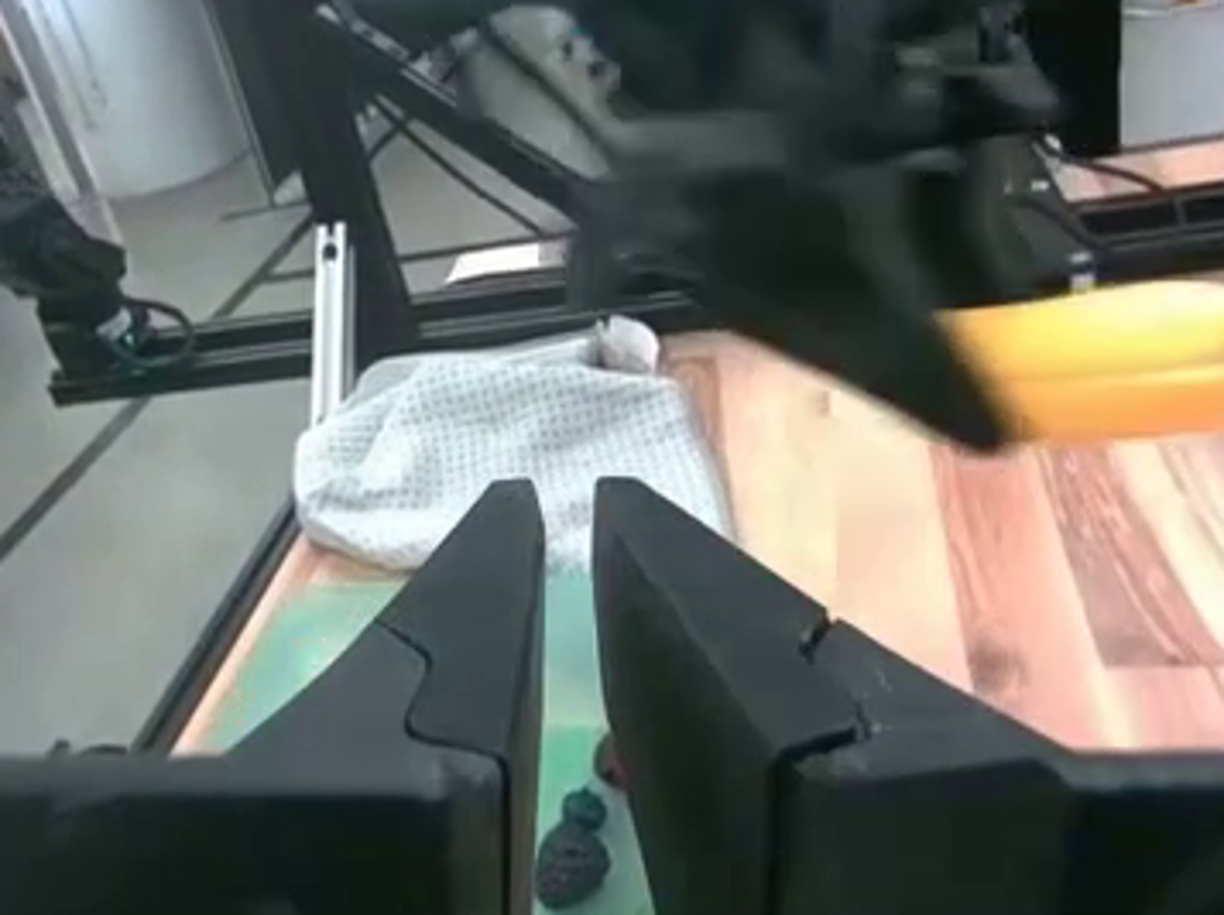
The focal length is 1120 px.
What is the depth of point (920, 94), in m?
0.292
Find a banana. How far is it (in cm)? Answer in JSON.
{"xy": [1116, 358], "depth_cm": 26.0}
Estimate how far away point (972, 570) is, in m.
0.448
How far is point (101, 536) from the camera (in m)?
2.351
